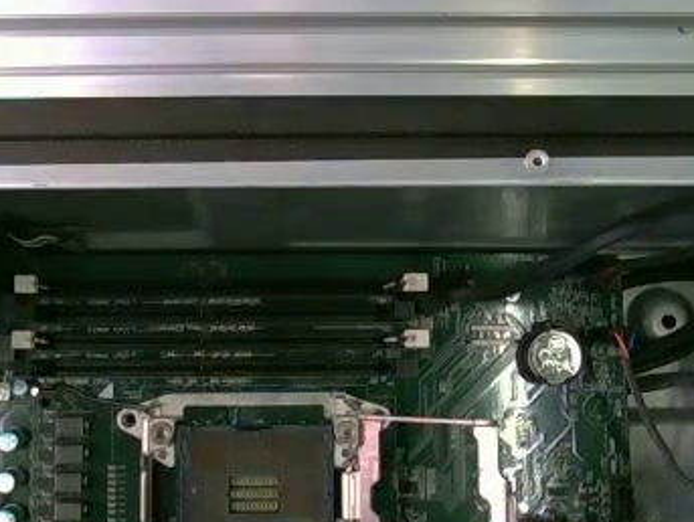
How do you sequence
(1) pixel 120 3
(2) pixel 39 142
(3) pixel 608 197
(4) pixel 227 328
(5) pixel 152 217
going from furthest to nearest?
(1) pixel 120 3, (4) pixel 227 328, (5) pixel 152 217, (3) pixel 608 197, (2) pixel 39 142

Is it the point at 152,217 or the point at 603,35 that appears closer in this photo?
the point at 152,217

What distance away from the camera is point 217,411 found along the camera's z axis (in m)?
0.297

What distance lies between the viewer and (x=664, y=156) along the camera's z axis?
6.72 inches

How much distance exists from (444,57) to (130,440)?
0.204m

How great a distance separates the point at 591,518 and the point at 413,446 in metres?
0.073

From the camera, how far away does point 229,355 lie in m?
0.300

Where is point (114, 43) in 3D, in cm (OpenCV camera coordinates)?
(-9.9, -9.2, 33.5)

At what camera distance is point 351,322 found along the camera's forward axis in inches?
12.02

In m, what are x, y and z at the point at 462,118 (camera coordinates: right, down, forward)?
(0.023, -0.029, 0.167)

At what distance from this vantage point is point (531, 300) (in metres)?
0.318

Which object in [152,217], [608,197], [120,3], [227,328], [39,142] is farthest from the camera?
[120,3]

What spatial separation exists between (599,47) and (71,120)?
0.266 m

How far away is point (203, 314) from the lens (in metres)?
0.301

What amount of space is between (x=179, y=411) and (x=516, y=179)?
176mm

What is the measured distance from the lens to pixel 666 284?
1.138 ft

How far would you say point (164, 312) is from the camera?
0.982 feet

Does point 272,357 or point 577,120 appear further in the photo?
point 272,357

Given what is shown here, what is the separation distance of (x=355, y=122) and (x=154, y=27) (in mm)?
205

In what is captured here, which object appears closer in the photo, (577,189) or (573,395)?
(577,189)

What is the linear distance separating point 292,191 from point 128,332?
0.511ft

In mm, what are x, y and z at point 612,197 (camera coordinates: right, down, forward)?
(57, -14, 181)

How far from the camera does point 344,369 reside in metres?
0.304
